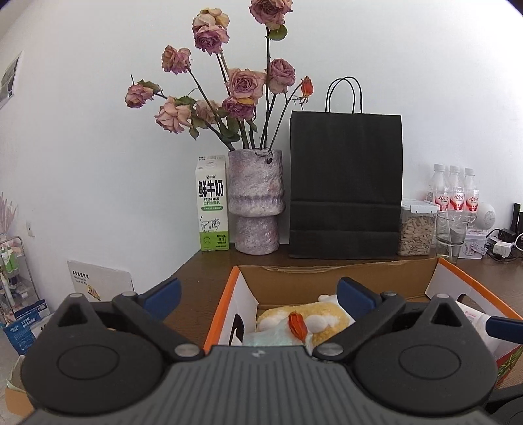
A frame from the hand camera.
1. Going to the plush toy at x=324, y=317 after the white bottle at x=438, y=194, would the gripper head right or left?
Left
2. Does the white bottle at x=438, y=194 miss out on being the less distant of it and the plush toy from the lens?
Yes
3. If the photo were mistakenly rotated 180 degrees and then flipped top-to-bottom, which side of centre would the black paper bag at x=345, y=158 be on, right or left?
Left
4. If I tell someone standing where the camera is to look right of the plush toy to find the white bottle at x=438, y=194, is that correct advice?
Yes
